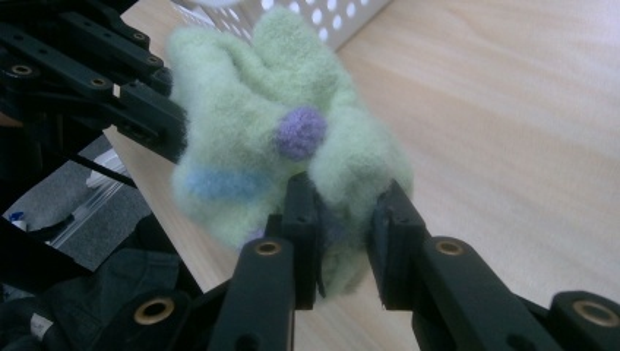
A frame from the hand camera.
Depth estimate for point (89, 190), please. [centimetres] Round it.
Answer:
128
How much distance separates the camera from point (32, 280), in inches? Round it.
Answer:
15
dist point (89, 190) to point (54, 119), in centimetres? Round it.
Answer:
141
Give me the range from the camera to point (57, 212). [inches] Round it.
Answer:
51
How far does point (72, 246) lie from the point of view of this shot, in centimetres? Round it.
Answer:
116
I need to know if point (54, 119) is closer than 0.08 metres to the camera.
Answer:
No.
